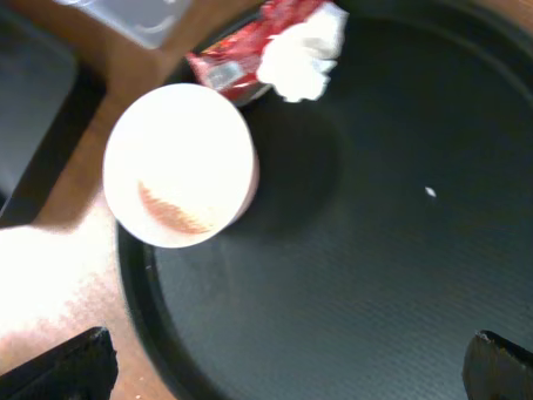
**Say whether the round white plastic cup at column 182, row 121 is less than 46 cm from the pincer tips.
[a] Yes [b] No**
a

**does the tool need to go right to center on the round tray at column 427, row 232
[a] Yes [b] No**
a

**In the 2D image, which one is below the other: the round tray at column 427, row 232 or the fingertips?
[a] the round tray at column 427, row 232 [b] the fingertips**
b

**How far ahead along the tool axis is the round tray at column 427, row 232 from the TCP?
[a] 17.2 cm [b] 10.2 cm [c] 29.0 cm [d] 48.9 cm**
a

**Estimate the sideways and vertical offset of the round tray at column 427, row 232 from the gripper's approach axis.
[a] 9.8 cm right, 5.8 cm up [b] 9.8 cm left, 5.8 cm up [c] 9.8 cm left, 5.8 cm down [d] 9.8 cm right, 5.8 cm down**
d

